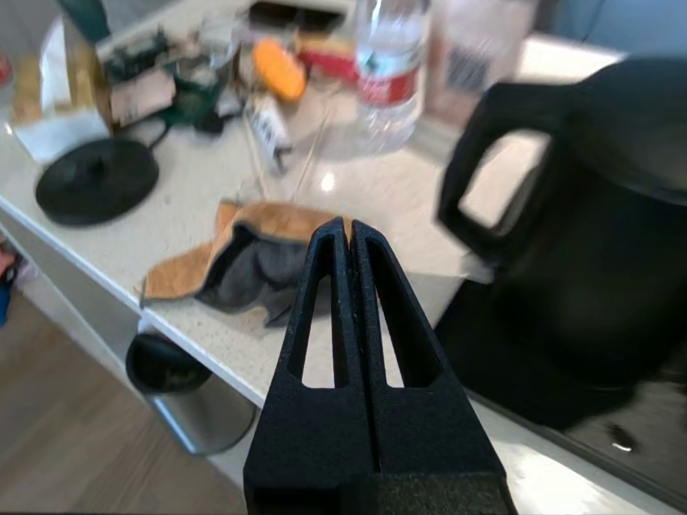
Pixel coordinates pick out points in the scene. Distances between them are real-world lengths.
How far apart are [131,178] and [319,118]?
214mm

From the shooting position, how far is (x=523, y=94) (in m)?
0.270

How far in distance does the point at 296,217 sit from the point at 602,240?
0.218 m

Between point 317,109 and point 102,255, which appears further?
point 317,109

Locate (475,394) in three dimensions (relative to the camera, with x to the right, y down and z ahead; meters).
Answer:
(0.092, 0.096, 0.350)

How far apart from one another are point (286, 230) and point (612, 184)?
0.226m

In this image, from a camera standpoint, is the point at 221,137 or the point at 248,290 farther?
the point at 221,137

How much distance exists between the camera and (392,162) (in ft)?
1.654

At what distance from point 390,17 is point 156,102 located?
0.291 meters

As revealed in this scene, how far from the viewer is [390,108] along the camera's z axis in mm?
504

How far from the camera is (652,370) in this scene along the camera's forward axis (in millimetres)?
348

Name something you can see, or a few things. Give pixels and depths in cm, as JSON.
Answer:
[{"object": "orange-and-grey cloth", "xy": [244, 259], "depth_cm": 40.1}]

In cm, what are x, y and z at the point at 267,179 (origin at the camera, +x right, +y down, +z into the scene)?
(-7.9, -8.0, 49.5)

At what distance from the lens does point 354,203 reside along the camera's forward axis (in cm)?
47.2

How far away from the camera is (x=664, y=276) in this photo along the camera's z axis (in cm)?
26.4

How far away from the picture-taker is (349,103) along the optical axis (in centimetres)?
56.6

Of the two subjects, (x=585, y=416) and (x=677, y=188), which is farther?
(x=585, y=416)

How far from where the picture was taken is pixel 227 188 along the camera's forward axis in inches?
19.53
